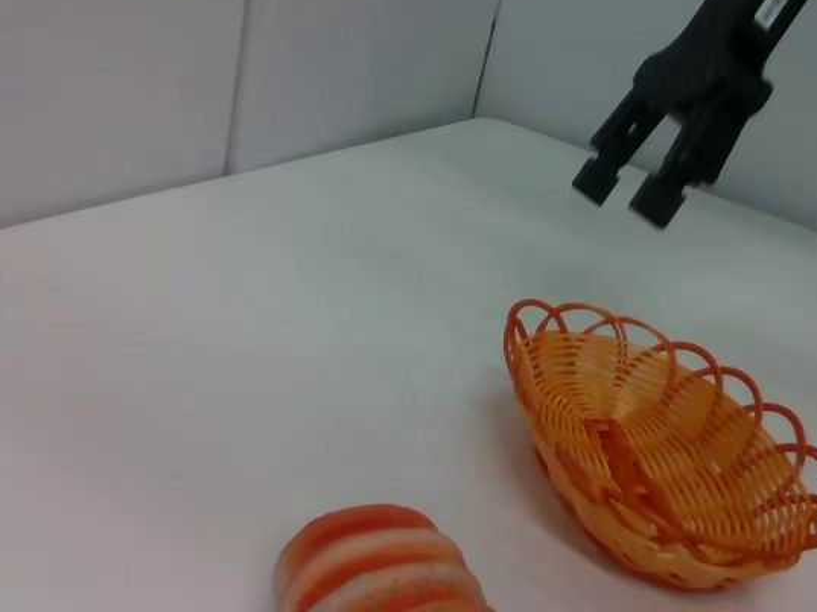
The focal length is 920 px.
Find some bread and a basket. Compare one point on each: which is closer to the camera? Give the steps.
Bread: pixel (382, 568), depth ≈ 26.2 cm
Basket: pixel (670, 460), depth ≈ 39.0 cm
Comparison: 26.2 < 39.0
Closer to the camera: bread
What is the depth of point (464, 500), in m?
0.364
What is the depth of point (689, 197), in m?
0.845
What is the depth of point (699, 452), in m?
0.393
